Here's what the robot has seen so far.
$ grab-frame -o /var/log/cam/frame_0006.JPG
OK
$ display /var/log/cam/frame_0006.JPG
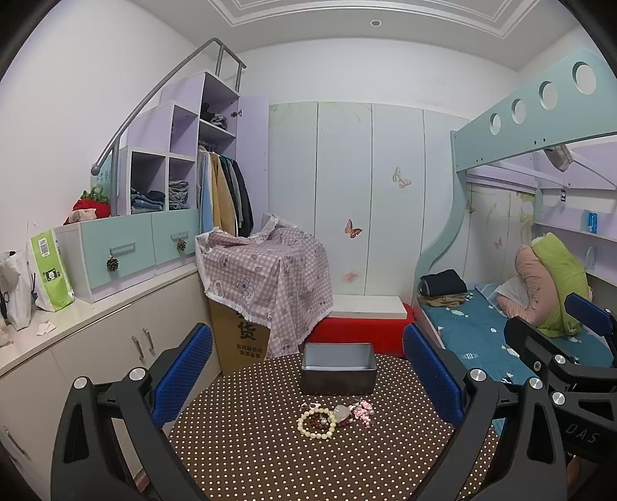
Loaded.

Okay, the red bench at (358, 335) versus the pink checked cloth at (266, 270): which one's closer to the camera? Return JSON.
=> {"value": "pink checked cloth"}
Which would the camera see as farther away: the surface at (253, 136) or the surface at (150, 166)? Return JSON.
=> {"value": "surface at (253, 136)"}
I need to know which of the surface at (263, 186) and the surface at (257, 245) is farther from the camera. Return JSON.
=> {"value": "surface at (263, 186)"}
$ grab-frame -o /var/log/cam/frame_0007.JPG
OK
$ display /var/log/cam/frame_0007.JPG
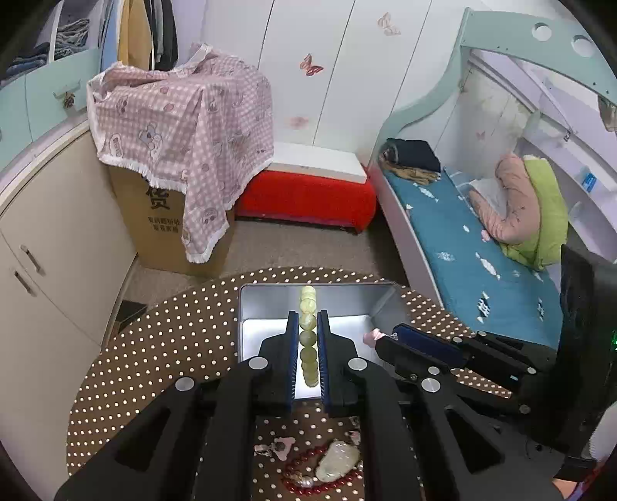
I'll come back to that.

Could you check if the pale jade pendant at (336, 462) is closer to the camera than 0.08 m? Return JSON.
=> {"value": false}
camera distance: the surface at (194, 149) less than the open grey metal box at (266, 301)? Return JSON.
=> {"value": false}
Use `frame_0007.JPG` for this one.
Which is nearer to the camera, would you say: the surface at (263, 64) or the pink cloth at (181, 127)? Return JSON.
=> {"value": "pink cloth at (181, 127)"}
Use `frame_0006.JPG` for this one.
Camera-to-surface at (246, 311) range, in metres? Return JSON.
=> {"value_m": 1.06}
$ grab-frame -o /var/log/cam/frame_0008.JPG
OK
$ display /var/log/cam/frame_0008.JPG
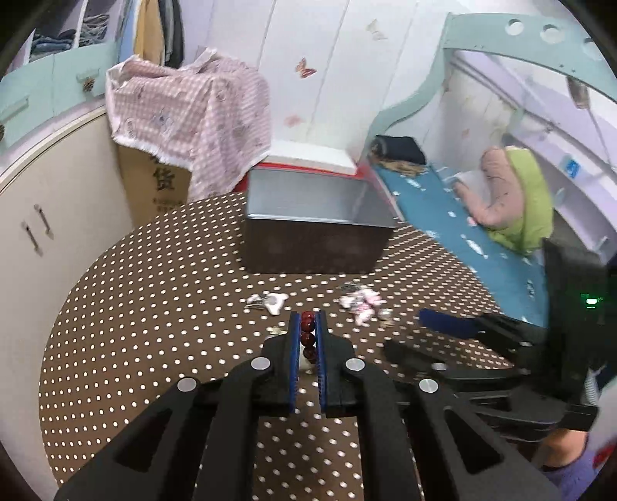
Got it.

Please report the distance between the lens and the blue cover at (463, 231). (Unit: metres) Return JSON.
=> {"value_m": 1.02}
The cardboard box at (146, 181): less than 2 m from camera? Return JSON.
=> {"value": true}
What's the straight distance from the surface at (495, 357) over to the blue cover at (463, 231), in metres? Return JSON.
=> {"value_m": 1.00}
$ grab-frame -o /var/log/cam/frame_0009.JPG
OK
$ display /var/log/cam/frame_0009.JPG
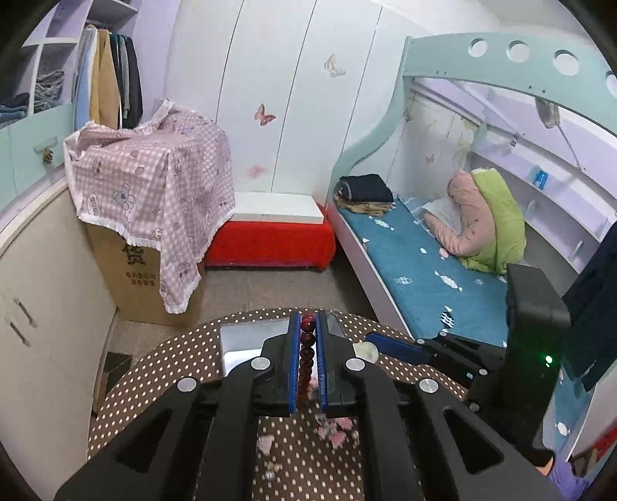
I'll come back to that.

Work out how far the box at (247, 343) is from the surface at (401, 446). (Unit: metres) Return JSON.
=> {"value_m": 0.22}
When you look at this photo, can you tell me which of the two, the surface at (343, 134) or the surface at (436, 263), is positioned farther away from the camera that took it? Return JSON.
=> {"value": "surface at (343, 134)"}
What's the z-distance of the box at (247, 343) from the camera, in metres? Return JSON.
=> {"value_m": 0.24}
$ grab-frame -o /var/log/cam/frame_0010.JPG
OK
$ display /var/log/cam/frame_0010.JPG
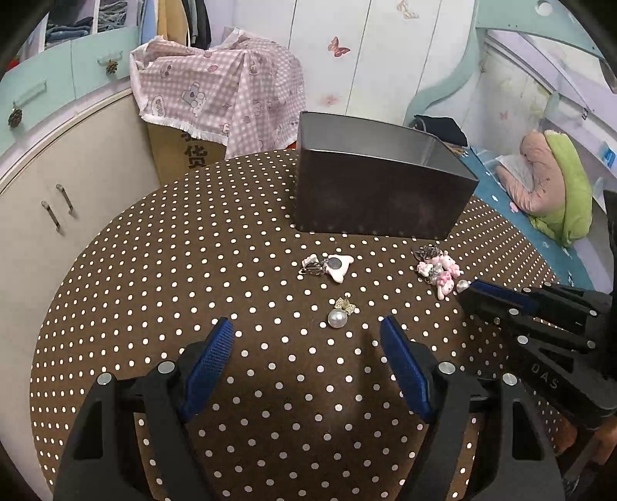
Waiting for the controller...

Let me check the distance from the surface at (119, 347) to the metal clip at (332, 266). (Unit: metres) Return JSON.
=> {"value_m": 0.15}
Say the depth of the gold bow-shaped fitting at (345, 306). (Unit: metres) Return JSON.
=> {"value_m": 0.14}
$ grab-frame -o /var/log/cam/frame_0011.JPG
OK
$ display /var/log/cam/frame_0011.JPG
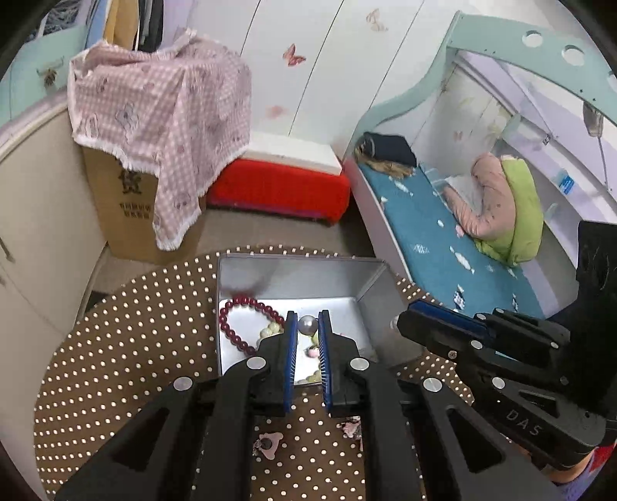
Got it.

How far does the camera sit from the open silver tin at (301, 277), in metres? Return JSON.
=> {"value_m": 0.20}
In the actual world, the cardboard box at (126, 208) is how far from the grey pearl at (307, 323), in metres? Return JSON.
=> {"value_m": 0.94}
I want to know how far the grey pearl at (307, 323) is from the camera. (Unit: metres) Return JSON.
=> {"value_m": 0.13}
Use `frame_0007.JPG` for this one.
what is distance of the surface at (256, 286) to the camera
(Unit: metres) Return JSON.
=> {"value_m": 0.19}
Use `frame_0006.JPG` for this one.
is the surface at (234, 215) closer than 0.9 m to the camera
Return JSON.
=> {"value": false}
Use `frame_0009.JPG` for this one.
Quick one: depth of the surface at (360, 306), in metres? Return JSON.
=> {"value_m": 1.40}
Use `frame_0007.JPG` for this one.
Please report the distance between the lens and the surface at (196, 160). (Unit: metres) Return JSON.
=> {"value_m": 0.56}
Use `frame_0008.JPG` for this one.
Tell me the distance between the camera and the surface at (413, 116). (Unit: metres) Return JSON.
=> {"value_m": 1.30}
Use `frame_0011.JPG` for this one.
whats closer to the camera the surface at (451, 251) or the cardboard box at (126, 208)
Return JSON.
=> {"value": "cardboard box at (126, 208)"}
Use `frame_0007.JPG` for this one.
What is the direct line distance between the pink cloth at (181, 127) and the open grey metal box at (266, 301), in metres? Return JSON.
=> {"value_m": 0.59}
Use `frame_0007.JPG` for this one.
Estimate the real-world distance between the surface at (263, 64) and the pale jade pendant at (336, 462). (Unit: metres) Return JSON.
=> {"value_m": 1.49}
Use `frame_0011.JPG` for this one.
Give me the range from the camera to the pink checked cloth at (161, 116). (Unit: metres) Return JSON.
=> {"value_m": 0.46}
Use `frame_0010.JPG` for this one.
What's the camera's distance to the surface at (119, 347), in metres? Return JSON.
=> {"value_m": 0.11}
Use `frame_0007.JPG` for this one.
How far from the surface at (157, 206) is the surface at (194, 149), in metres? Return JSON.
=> {"value_m": 0.35}
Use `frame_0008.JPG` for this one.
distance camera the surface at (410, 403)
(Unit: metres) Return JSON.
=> {"value_m": 0.06}
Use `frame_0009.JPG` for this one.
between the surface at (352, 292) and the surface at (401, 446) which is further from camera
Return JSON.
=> {"value": "surface at (352, 292)"}
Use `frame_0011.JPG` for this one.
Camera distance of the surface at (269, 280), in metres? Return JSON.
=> {"value_m": 0.19}
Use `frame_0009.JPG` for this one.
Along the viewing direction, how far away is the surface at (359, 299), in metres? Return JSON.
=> {"value_m": 1.44}
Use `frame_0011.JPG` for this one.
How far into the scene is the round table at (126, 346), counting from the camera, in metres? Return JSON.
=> {"value_m": 0.15}
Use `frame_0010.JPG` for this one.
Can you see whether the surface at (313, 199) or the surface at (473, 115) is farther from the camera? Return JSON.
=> {"value": "surface at (473, 115)"}
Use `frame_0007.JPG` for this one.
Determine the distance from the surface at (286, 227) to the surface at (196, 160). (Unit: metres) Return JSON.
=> {"value_m": 0.85}
